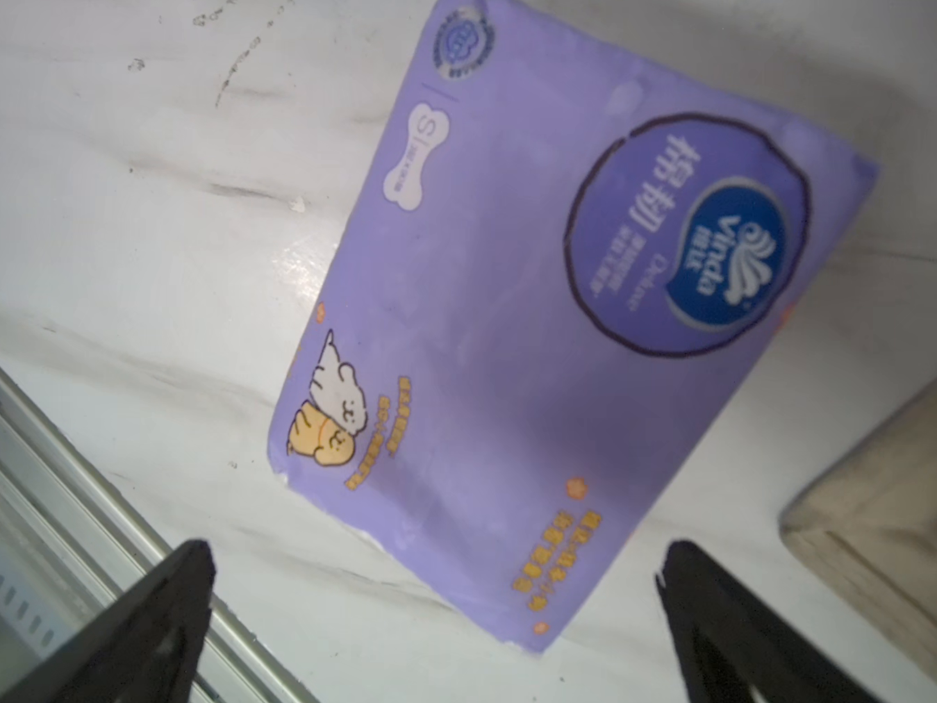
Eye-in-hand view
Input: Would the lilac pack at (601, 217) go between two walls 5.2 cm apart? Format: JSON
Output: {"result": false}
